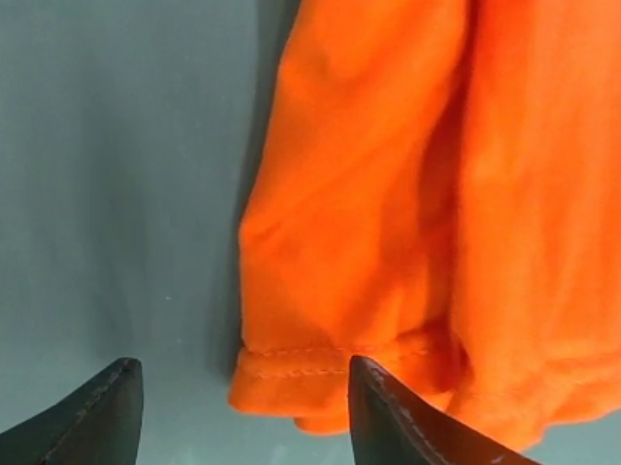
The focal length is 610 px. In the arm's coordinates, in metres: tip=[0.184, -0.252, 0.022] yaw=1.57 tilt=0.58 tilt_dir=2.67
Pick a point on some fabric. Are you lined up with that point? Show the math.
Fabric: pixel (489, 211)
Spot straight below the gripper: (233, 357)
Gap right in the picture ≈ 0.054 m
Gap up in the picture ≈ 0.039 m
Picture right, in the arm's axes = (cos(yaw), sin(yaw)) = (cos(1.57), sin(1.57)) = (0.001, 1.000)
Picture up, in the arm's axes = (-sin(yaw), cos(yaw)) = (-1.000, 0.001)
Move = gap right × picture right + gap up × picture up = 0.054 × (0.001, 1.000) + 0.039 × (-1.000, 0.001) = (-0.039, 0.054) m
Target = tip + move = (0.184, -0.252) + (-0.039, 0.054) = (0.145, -0.198) m
Length of the move = √((-0.039)² + 0.054²) = 0.067 m
Lined up (within 0.02 m)? 0.067 ≥ 0.02, so no
